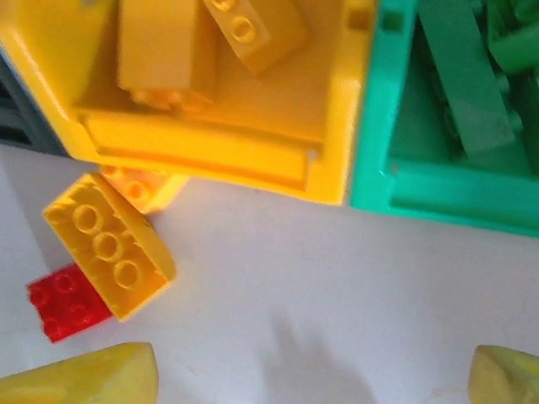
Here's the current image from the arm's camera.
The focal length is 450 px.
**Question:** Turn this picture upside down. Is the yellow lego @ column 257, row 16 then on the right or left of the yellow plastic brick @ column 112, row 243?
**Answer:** left

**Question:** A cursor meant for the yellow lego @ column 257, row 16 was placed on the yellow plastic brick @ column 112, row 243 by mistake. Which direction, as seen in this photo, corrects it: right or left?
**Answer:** right

